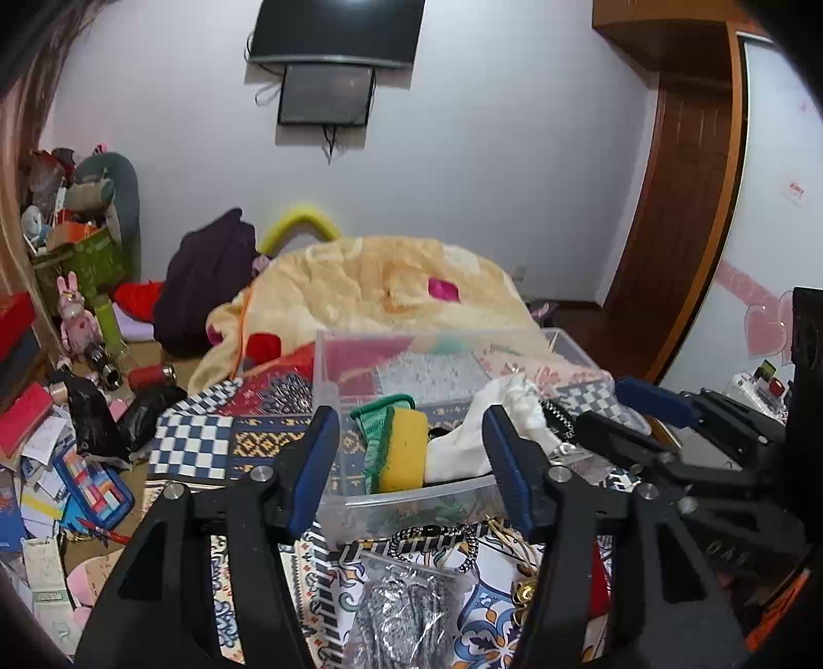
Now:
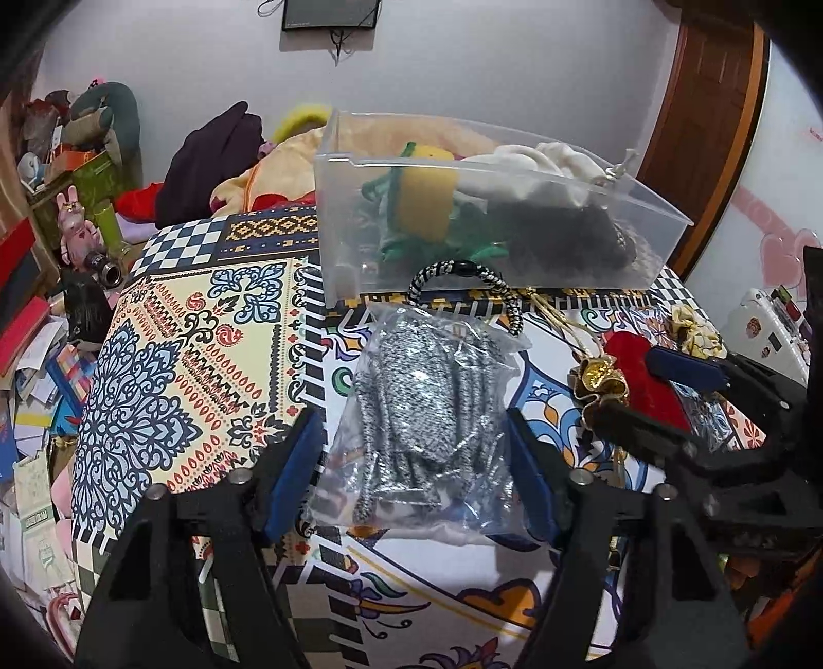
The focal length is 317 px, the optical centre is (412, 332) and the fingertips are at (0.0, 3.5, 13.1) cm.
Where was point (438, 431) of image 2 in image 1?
[408, 648]
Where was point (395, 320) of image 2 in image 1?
[380, 571]
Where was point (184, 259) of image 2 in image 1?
[200, 468]
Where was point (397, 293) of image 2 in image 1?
[382, 540]
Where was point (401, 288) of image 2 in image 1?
[385, 538]
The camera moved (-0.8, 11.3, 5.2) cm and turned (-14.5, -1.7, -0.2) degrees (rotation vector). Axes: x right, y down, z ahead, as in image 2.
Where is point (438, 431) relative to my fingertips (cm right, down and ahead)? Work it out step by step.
In image 1: (408, 648)
Lens distortion: too large to triangulate
Depth by eye ≈ 10.1 cm
Right of the camera ≈ 0.9 cm
Down from the camera ≈ 3.3 cm
Offset = (right, down, depth) - fingertips = (0.9, 3.3, 10.1) - (0.0, 3.5, 13.1) = (0.9, -0.2, -3.0) cm
Between the fingers? maybe
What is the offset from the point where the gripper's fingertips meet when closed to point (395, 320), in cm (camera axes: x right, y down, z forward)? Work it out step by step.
In image 1: (380, 571)
Lens distortion: too large to triangulate
Depth by eye ≈ 13.3 cm
Right of the camera = (x - centre x) * depth / focal length = (395 - 412) * 13.3 / 317 = -0.7 cm
Down from the camera = (y - centre y) * depth / focal length = (320 - 332) * 13.3 / 317 = -0.5 cm
Offset = (right, down, depth) - fingertips = (-0.7, -0.5, 13.3) - (0.0, 3.5, 13.1) = (-0.7, -4.0, 0.2) cm
Between the fingers? no
